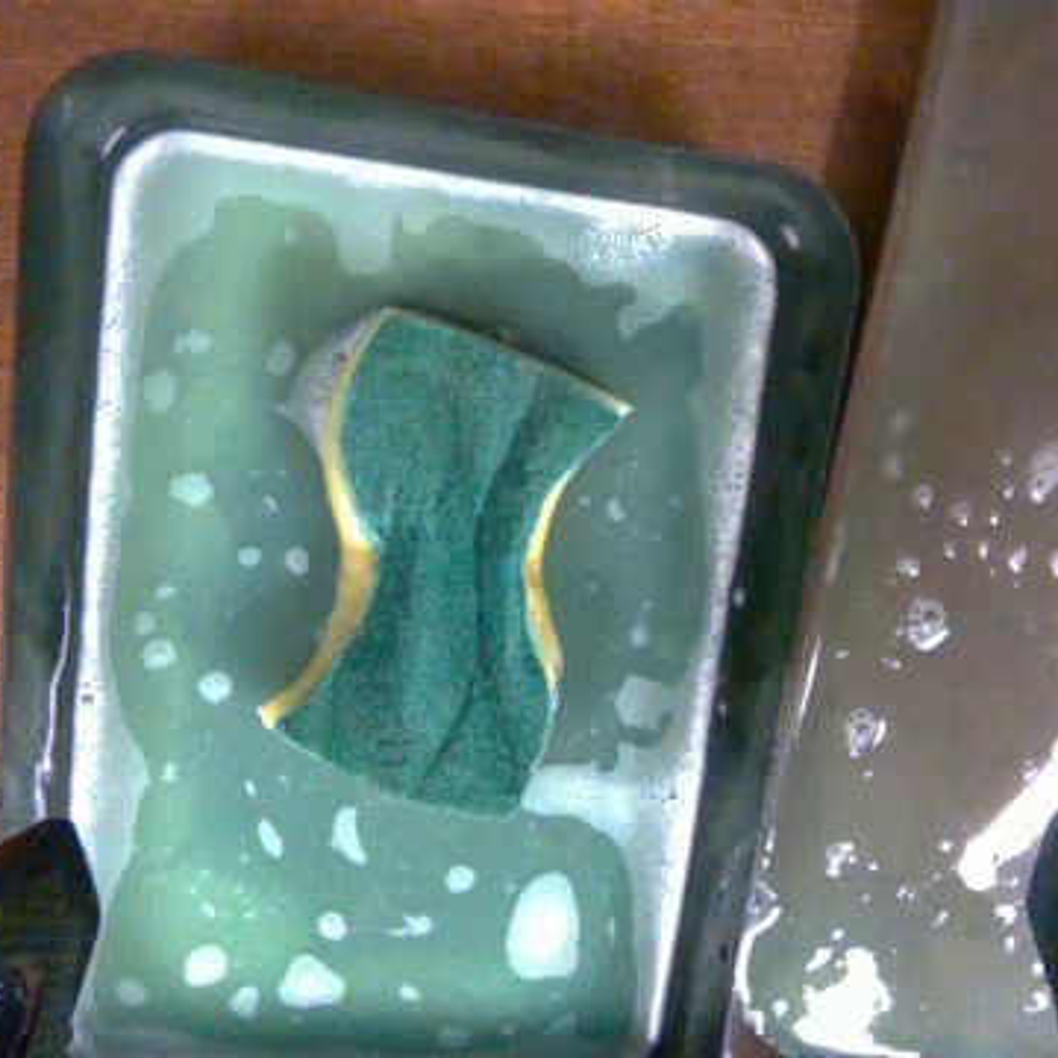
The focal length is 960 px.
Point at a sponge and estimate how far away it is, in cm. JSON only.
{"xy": [454, 427], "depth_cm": 23.2}
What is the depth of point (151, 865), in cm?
26.5
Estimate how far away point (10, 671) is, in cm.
22.7
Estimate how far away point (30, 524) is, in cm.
22.9
